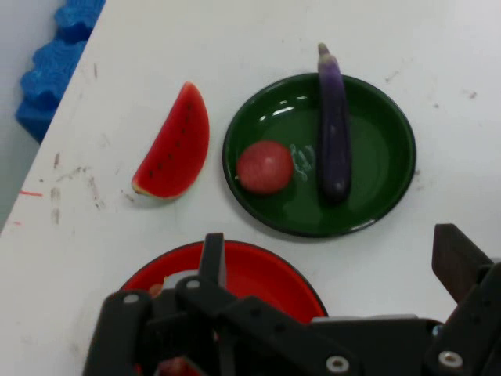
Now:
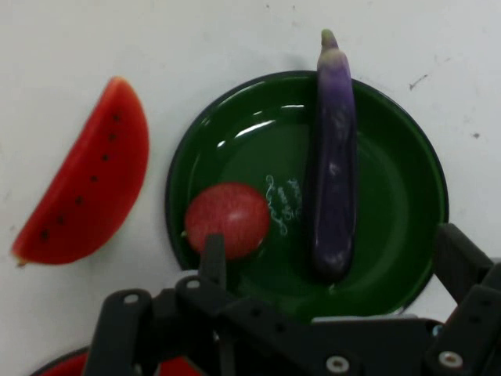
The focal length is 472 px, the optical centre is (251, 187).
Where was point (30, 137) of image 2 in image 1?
[129, 134]
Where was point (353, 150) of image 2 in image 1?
[345, 114]
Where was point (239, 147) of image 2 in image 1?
[270, 128]
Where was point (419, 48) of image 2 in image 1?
[392, 55]
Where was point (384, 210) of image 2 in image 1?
[373, 158]
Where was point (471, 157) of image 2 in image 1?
[433, 120]
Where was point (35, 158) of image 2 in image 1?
[133, 147]
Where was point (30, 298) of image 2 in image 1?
[135, 232]
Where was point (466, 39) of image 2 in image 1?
[425, 46]
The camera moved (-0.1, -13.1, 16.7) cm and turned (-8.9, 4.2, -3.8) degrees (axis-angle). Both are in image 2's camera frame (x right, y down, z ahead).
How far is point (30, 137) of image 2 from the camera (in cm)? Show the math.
In image 1: (129, 134)
Lens distortion: small
Without the rotation = (129, 134) rotated by (8.9, -4.2, 3.8) degrees = (93, 46)
Parallax in y = 46 - 137 = -91 px
Pixels from centre = 46 - 187 = -141 px
Depth = (focal length * move down - pixels from centre * move ahead) / parallax = (472 * (-13.1) - (-141) * 16.7) / (-91) = (-6183.2 - (-2354.7)) / (-91) = -3828.5 / (-91) = 42.1 cm
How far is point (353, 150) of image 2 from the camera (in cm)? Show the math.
In image 1: (345, 114)
Lens distortion: small
Without the rotation = (345, 114) rotated by (8.9, -4.2, 3.8) degrees = (319, 43)
Parallax in y = 43 - 150 = -107 px
Pixels from centre = 43 - 187 = -144 px
Depth = (focal length * move down - pixels from centre * move ahead) / parallax = (472 * (-13.1) - (-144) * 16.7) / (-107) = (-6183.2 - (-2404.8)) / (-107) = -3778.4 / (-107) = 35.3 cm
